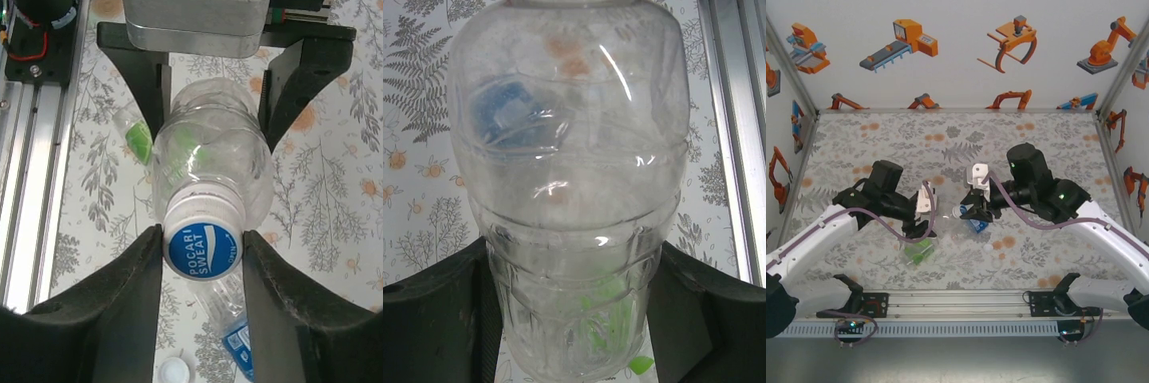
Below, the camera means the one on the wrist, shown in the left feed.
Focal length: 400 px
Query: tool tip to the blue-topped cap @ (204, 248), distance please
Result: 0.4 in
